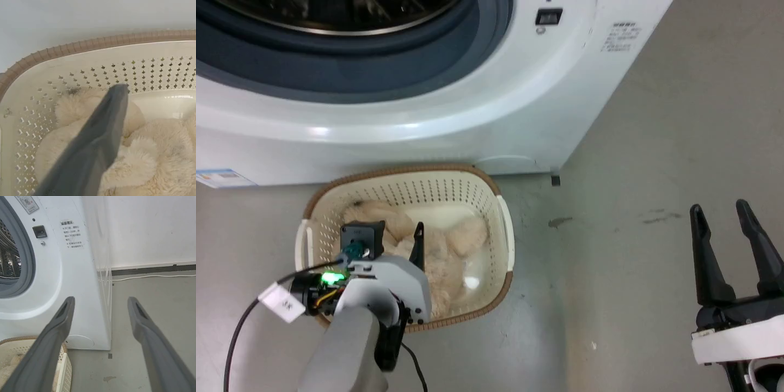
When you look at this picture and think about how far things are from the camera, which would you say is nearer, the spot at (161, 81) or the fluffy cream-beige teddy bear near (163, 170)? The fluffy cream-beige teddy bear near (163, 170)
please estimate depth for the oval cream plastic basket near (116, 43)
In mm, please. 292 millimetres
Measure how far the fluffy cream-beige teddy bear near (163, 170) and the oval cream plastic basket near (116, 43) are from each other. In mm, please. 149 millimetres
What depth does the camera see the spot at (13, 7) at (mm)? 271 millimetres
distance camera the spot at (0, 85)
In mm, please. 291 millimetres
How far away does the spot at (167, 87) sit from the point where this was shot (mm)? 396 millimetres
